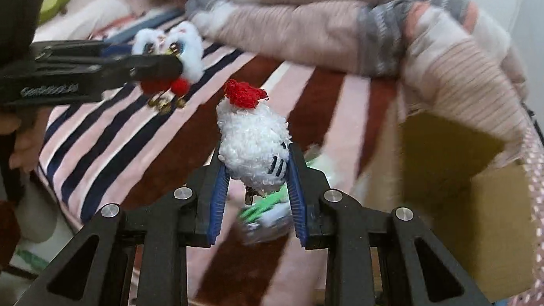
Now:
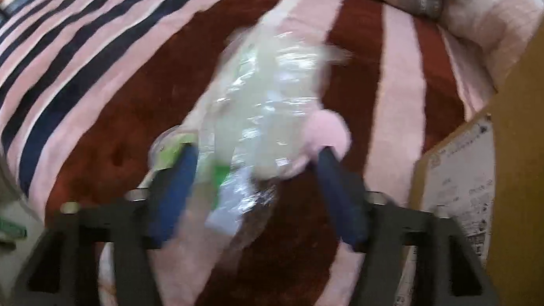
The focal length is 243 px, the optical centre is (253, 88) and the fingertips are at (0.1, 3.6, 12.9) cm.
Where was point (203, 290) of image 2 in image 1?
[204, 276]
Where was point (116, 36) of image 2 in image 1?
[146, 122]
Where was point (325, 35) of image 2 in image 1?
[287, 115]
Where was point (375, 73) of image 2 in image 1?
[320, 140]
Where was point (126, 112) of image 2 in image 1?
[160, 174]
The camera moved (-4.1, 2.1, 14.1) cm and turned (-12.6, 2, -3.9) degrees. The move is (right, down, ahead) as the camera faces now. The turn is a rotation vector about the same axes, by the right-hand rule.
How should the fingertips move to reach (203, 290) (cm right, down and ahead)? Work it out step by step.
Same point in image 1: (204, 276)
Lens distortion: too large to triangulate
Depth by eye ≈ 11.3 cm
Right of the camera ≈ -3.3 cm
Down from the camera ≈ 13.0 cm
From the fingertips = (right, down, depth) - fingertips = (-3.3, 13.0, 11.3) - (0.1, 3.6, 12.9) = (-3.4, 9.4, -1.6) cm
Between the fingers? no
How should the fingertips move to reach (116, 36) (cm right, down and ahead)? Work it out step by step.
Same point in image 1: (146, 122)
Lens distortion: too large to triangulate
Depth by eye ≈ 25.2 cm
Right of the camera ≈ -16.4 cm
Down from the camera ≈ -6.2 cm
From the fingertips = (right, down, depth) - fingertips = (-16.4, -6.2, 25.2) - (0.1, 3.6, 12.9) = (-16.5, -9.8, 12.3) cm
Between the fingers? no
